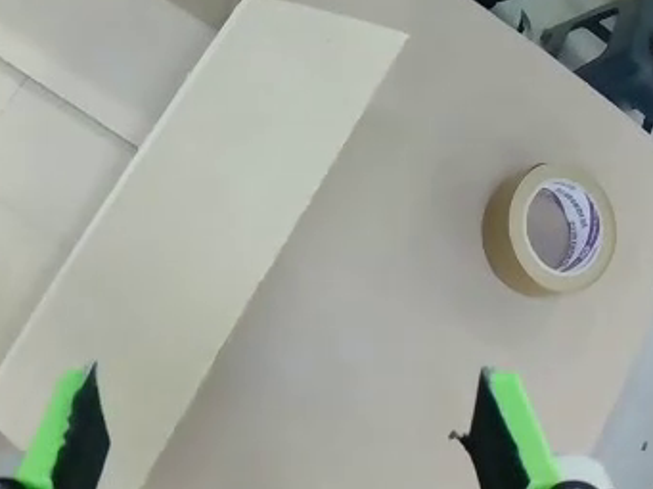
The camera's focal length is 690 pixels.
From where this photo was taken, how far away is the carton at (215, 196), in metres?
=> 0.404
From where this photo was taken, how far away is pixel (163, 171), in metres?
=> 0.427
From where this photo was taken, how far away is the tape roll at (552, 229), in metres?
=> 0.615
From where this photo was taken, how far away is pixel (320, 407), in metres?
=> 0.546
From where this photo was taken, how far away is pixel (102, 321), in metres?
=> 0.399
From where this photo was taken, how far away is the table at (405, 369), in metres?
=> 0.566
